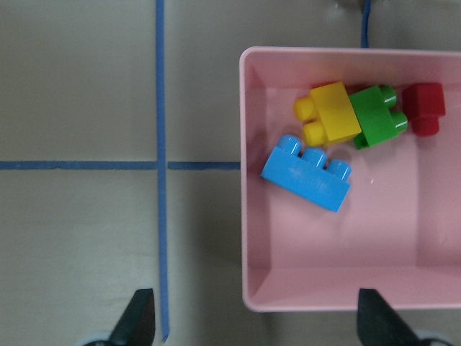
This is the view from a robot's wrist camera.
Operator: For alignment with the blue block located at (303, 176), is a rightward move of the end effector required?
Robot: Yes.
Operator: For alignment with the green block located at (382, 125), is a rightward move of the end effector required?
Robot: Yes.
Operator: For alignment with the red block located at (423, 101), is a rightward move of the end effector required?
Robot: Yes.
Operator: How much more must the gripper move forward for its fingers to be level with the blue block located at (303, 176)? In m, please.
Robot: 0.205 m.
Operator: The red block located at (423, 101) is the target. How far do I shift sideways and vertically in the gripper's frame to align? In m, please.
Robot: Right: 0.197 m; up: 0.115 m.
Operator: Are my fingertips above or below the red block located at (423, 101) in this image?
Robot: Below.
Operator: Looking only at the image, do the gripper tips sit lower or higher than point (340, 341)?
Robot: Higher.
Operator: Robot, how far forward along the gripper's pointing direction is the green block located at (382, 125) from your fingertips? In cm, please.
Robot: 21.0 cm.
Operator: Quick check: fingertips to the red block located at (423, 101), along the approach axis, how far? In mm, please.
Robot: 218 mm.
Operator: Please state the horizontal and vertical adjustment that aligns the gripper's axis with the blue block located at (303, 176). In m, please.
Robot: Right: 0.065 m; up: 0.034 m.
